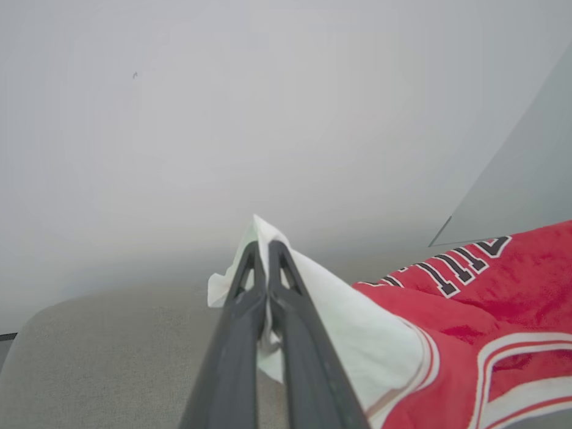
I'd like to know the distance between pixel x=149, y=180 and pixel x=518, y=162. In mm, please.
~779 millimetres
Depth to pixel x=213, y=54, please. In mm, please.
~386 millimetres
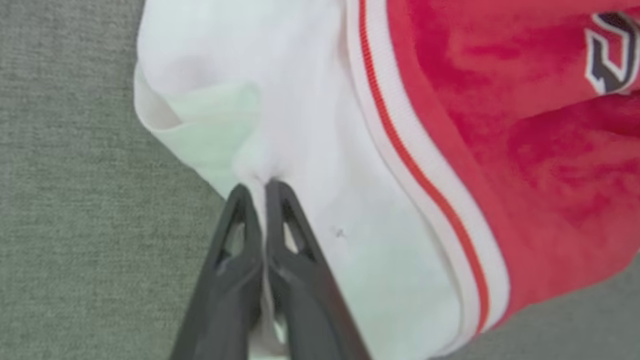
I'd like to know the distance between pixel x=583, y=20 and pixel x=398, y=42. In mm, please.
~67 millimetres
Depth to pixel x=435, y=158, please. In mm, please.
~125 millimetres
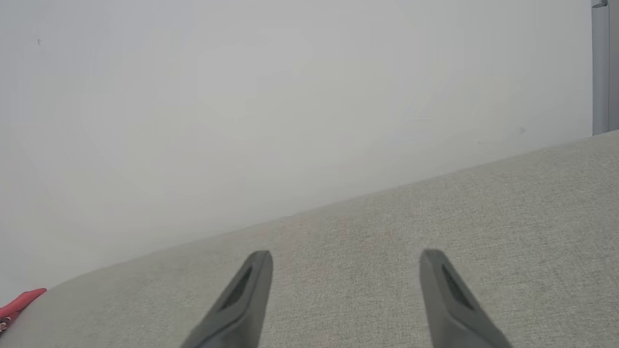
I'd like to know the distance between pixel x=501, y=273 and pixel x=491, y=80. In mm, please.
~365 millimetres
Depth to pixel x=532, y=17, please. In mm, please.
~481 millimetres
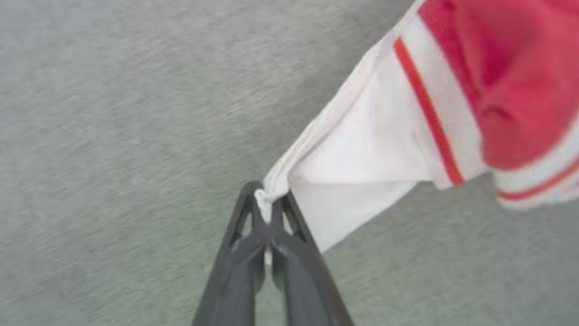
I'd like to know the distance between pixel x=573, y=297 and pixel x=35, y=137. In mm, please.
~267 millimetres
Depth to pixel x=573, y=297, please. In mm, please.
~162 millimetres
